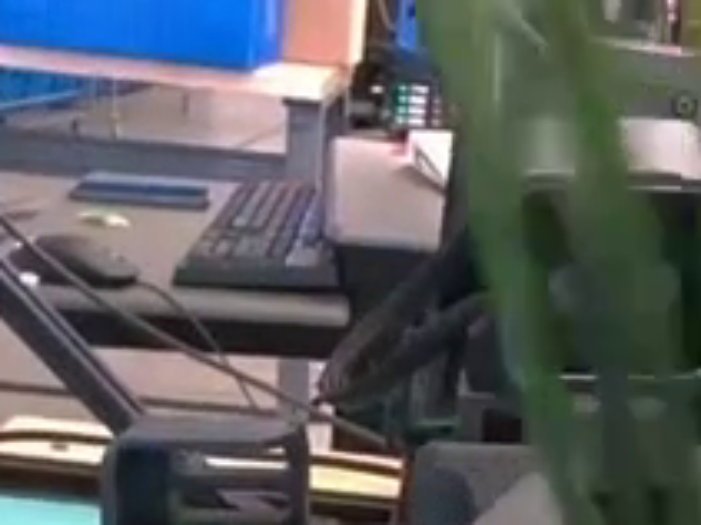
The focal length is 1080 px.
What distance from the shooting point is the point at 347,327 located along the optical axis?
105.1 cm

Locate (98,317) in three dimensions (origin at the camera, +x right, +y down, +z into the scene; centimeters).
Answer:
(-21.8, 5.2, 104.5)

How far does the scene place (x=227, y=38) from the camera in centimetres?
229.3

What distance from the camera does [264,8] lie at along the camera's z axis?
7.641ft

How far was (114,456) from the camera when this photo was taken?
0.204 m

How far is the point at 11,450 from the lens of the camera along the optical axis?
0.841 meters

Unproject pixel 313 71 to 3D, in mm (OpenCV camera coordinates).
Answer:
(-63, -420, 2498)

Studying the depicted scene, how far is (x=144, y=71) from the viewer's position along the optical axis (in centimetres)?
231.0

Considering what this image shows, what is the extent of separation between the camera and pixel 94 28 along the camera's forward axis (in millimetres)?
2274

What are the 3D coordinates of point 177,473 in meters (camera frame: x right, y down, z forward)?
(-0.030, 0.039, 0.205)

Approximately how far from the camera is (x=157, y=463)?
0.669 ft

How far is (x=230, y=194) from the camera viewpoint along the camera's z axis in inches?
57.11
